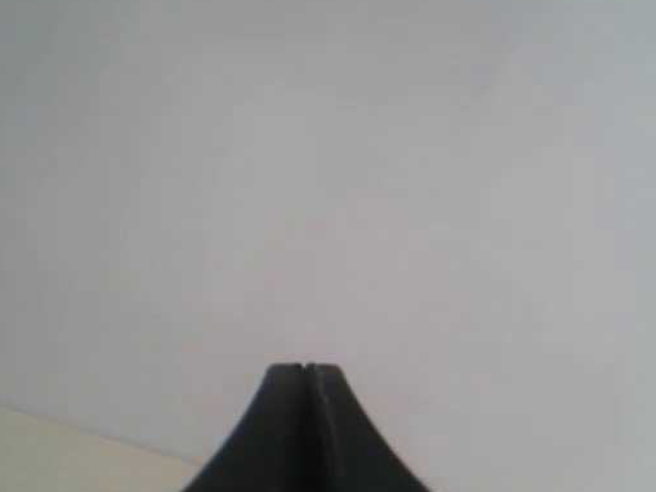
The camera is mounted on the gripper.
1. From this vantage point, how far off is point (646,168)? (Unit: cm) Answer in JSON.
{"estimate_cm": 68.4}
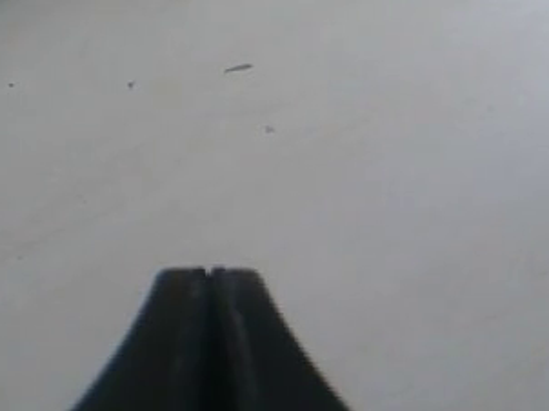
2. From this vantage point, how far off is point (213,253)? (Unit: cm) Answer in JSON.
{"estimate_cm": 38.8}
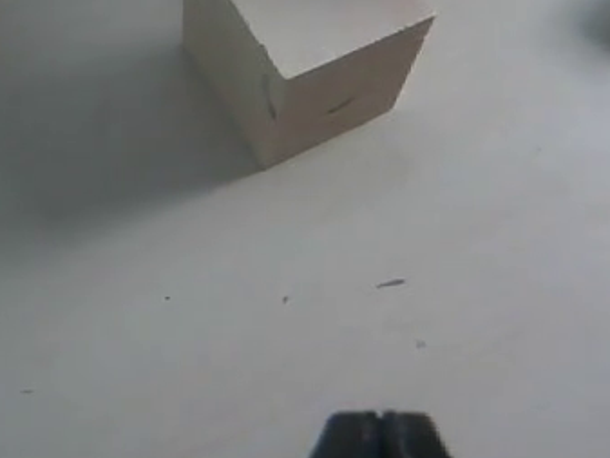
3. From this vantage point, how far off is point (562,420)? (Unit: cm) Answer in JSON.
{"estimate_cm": 40.4}
